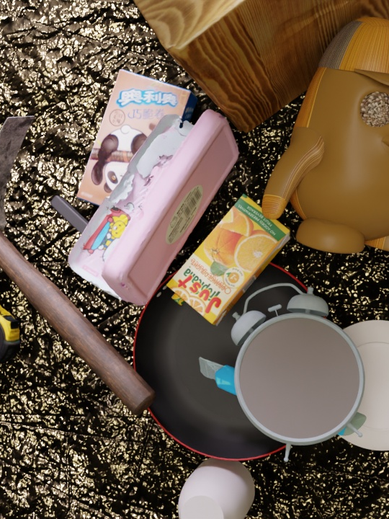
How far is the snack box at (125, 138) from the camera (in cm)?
73.2
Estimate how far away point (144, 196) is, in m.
0.61
